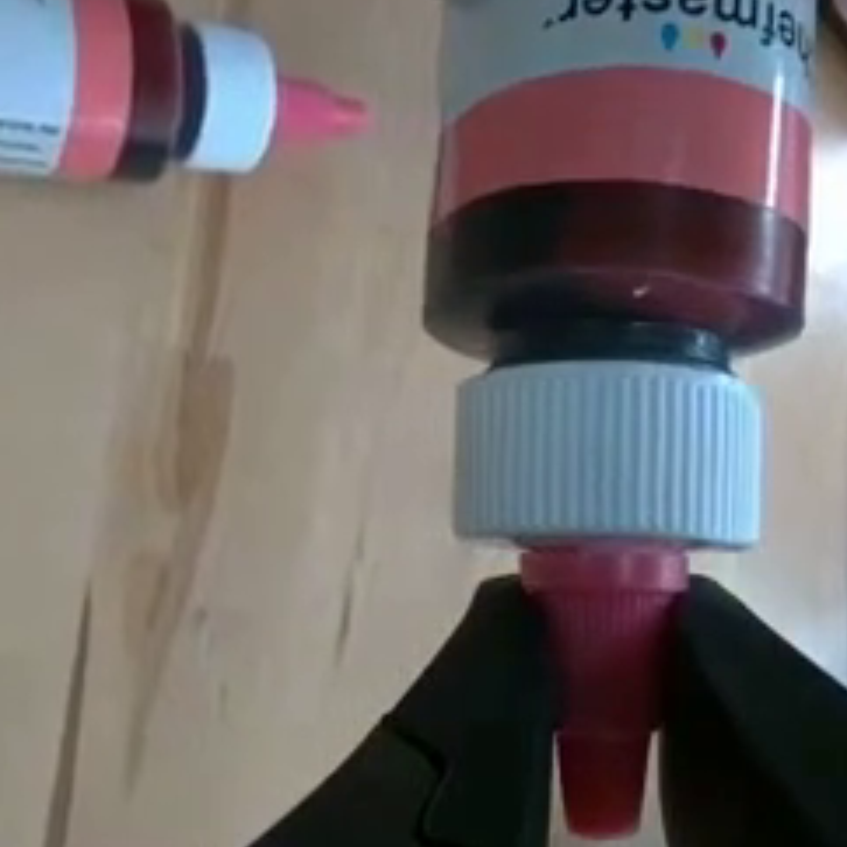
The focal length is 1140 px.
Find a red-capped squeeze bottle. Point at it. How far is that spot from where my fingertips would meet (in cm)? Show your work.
Where the fingertips would meet: at (626, 640), depth ≈ 10.9 cm
Red-capped squeeze bottle: at (617, 239), depth ≈ 9.3 cm
Forward = object depth - fingertip depth = 9.3 - 10.9 = -1.6 cm
Right of the fingertips ≈ -0.2 cm
Down from the fingertips ≈ -3.5 cm
Distance = √(forward² + right² + down²) = √((-1.6)² + (-0.2)² + (-3.5)²) = 3.9 cm
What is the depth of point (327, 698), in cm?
24.6
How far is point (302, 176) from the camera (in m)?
0.250
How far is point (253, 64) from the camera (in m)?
0.213
